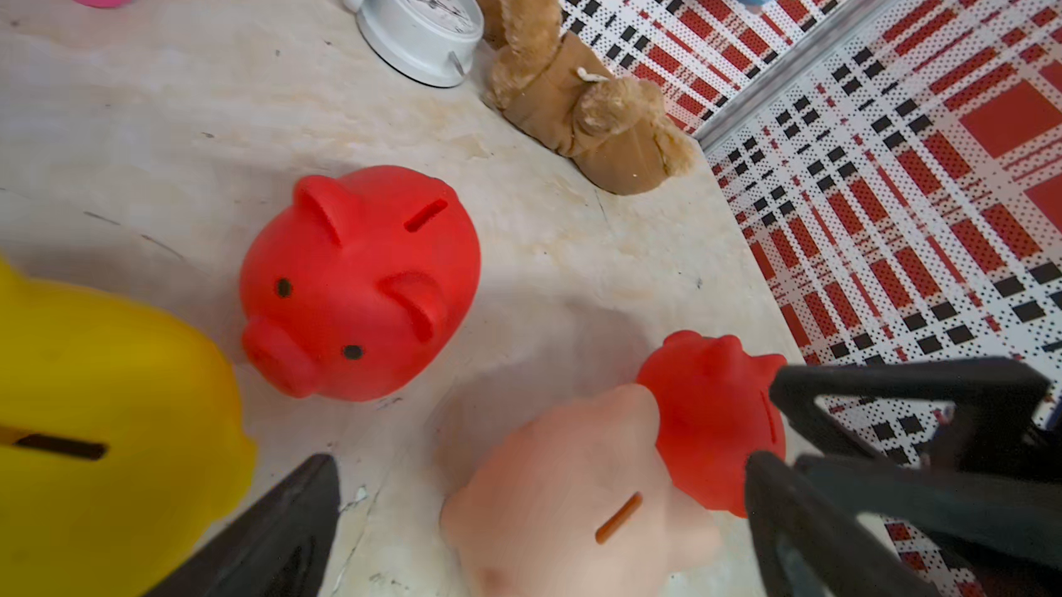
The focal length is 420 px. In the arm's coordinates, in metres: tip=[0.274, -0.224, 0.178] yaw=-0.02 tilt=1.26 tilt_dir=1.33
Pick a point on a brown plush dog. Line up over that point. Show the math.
Brown plush dog: pixel (597, 118)
Where the gripper would land: (330, 557)
Offset right in the picture: about 0.113 m
Offset up in the picture: about 0.306 m
Picture right, in the arm's axes = (cos(yaw), sin(yaw)) = (cos(-0.02), sin(-0.02)) = (1.000, -0.020)
Picture up, in the arm's axes = (-sin(yaw), cos(yaw)) = (0.020, 1.000)
Move = offset right * picture right + offset up * picture up = 0.113 * (1.000, -0.020) + 0.306 * (0.020, 1.000) = (0.119, 0.304) m
New position = tip + move = (0.274, -0.224) + (0.119, 0.304) = (0.393, 0.080) m
Length of the move = sqrt(0.119^2 + 0.304^2) = 0.326 m
Lined up to begin with (within 0.02 m)? 0.326 >= 0.02, so no
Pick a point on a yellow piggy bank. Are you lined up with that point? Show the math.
Yellow piggy bank: pixel (90, 447)
Where the gripper would land: (330, 557)
Offset right in the picture: about -0.090 m
Offset up in the picture: about 0.011 m
Picture right, in the arm's axes = (cos(yaw), sin(yaw)) = (cos(-0.02), sin(-0.02)) = (1.000, -0.020)
Picture up, in the arm's axes = (-sin(yaw), cos(yaw)) = (0.020, 1.000)
Move = offset right * picture right + offset up * picture up = -0.090 * (1.000, -0.020) + 0.011 * (0.020, 1.000) = (-0.090, 0.013) m
New position = tip + move = (0.274, -0.224) + (-0.090, 0.013) = (0.184, -0.211) m
Length of the move = sqrt((-0.090)^2 + 0.013^2) = 0.091 m
Lined up (within 0.02 m)? 0.091 >= 0.02, so no
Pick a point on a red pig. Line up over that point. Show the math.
Red pig: pixel (363, 267)
Where the gripper would land: (330, 557)
Offset right in the picture: about -0.040 m (measured in the arm's xy plane; from this camera angle, the point appears right of the landing spot)
Offset up in the picture: about 0.082 m
Picture right, in the arm's axes = (cos(yaw), sin(yaw)) = (cos(-0.02), sin(-0.02)) = (1.000, -0.020)
Picture up, in the arm's axes = (-sin(yaw), cos(yaw)) = (0.020, 1.000)
Move = offset right * picture right + offset up * picture up = -0.040 * (1.000, -0.020) + 0.082 * (0.020, 1.000) = (-0.038, 0.083) m
New position = tip + move = (0.274, -0.224) + (-0.038, 0.083) = (0.236, -0.141) m
Length of the move = sqrt((-0.038)^2 + 0.083^2) = 0.091 m
Lined up to begin with (within 0.02 m)? 0.091 >= 0.02, so no
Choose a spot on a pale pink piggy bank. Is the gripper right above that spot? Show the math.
Pale pink piggy bank: pixel (572, 526)
Where the gripper would land: (330, 557)
Offset right in the picture: about 0.074 m
Offset up in the picture: about 0.007 m
Picture right, in the arm's axes = (cos(yaw), sin(yaw)) = (cos(-0.02), sin(-0.02)) = (1.000, -0.020)
Picture up, in the arm's axes = (-sin(yaw), cos(yaw)) = (0.020, 1.000)
Move = offset right * picture right + offset up * picture up = 0.074 * (1.000, -0.020) + 0.007 * (0.020, 1.000) = (0.074, 0.006) m
New position = tip + move = (0.274, -0.224) + (0.074, 0.006) = (0.348, -0.218) m
Length of the move = sqrt(0.074^2 + 0.006^2) = 0.074 m
Lined up (within 0.02 m)? 0.074 >= 0.02, so no
